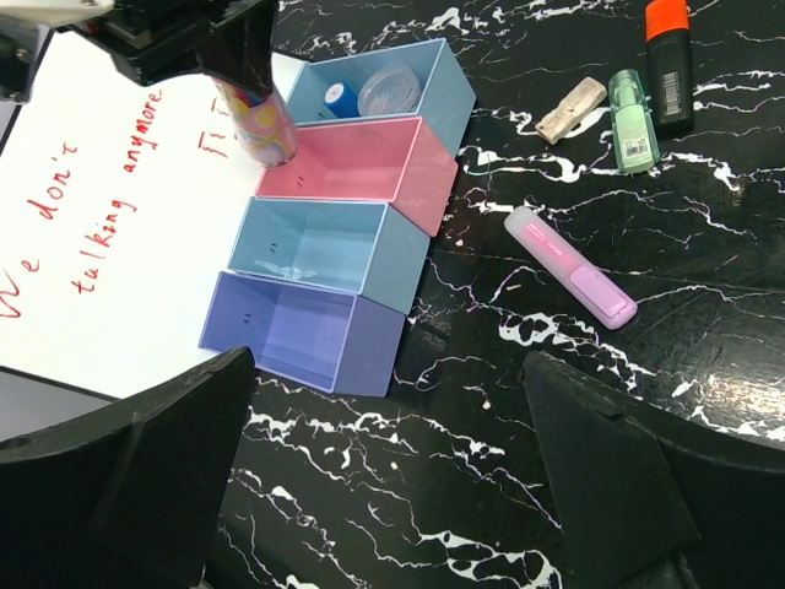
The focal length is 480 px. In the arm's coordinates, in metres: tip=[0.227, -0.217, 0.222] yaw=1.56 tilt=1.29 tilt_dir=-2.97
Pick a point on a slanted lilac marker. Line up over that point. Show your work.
Slanted lilac marker: pixel (570, 269)
Where the gripper would land: (566, 428)
Gap right in the image ≈ 0.021 m
Gap up in the image ≈ 0.104 m
Image right, in the arm's axes = (cos(yaw), sin(yaw)) = (cos(1.56), sin(1.56)) = (0.011, 1.000)
Image up, in the arm's axes = (-sin(yaw), cos(yaw)) = (-1.000, 0.011)
Move = gap right * image right + gap up * image up = 0.021 * (0.011, 1.000) + 0.104 * (-1.000, 0.011) = (-0.104, 0.022) m
New position = tip + move = (0.227, -0.217) + (-0.104, 0.022) = (0.123, -0.195) m
Length of the move = sqrt((-0.104)^2 + 0.022^2) = 0.106 m
Lined up already (within 0.02 m)? 0.106 >= 0.02, so no
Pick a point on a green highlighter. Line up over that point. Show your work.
Green highlighter: pixel (635, 146)
Where the gripper would land: (566, 428)
Gap right in the image ≈ 0.076 m
Gap up in the image ≈ 0.185 m
Image right, in the arm's axes = (cos(yaw), sin(yaw)) = (cos(1.56), sin(1.56)) = (0.011, 1.000)
Image up, in the arm's axes = (-sin(yaw), cos(yaw)) = (-1.000, 0.011)
Move = gap right * image right + gap up * image up = 0.076 * (0.011, 1.000) + 0.185 * (-1.000, 0.011) = (-0.184, 0.078) m
New position = tip + move = (0.227, -0.217) + (-0.184, 0.078) = (0.043, -0.139) m
Length of the move = sqrt((-0.184)^2 + 0.078^2) = 0.200 m
Lined up already (within 0.02 m)? 0.200 >= 0.02, so no
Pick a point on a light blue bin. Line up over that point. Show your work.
Light blue bin: pixel (358, 248)
Where the gripper would land: (566, 428)
Gap right in the image ≈ -0.171 m
Gap up in the image ≈ 0.176 m
Image right, in the arm's axes = (cos(yaw), sin(yaw)) = (cos(1.56), sin(1.56)) = (0.011, 1.000)
Image up, in the arm's axes = (-sin(yaw), cos(yaw)) = (-1.000, 0.011)
Move = gap right * image right + gap up * image up = -0.171 * (0.011, 1.000) + 0.176 * (-1.000, 0.011) = (-0.178, -0.169) m
New position = tip + move = (0.227, -0.217) + (-0.178, -0.169) = (0.049, -0.386) m
Length of the move = sqrt((-0.178)^2 + (-0.169)^2) = 0.245 m
Lined up already (within 0.02 m)? 0.245 >= 0.02, so no
